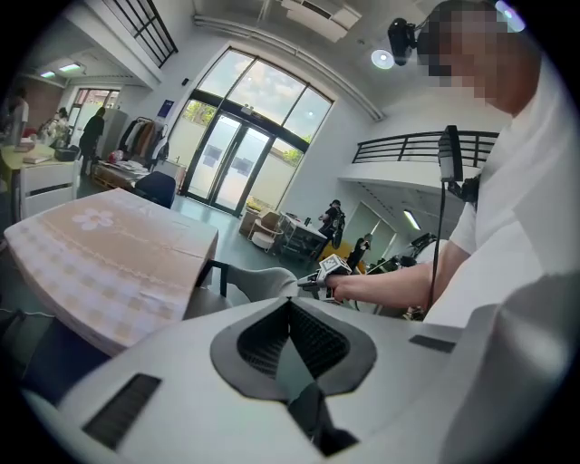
Tell me the distance from the viewpoint to the point at (287,204). Answer: Estimated at 12.3 ft.
the depth at the point at (411,203)? Answer: It's roughly 9.2 ft from the lens.
What distance is the point at (351,122) from the camera at? Answer: Roughly 10.9 ft.
Range to the point at (241,140)? Answer: Depth: 10.2 ft.
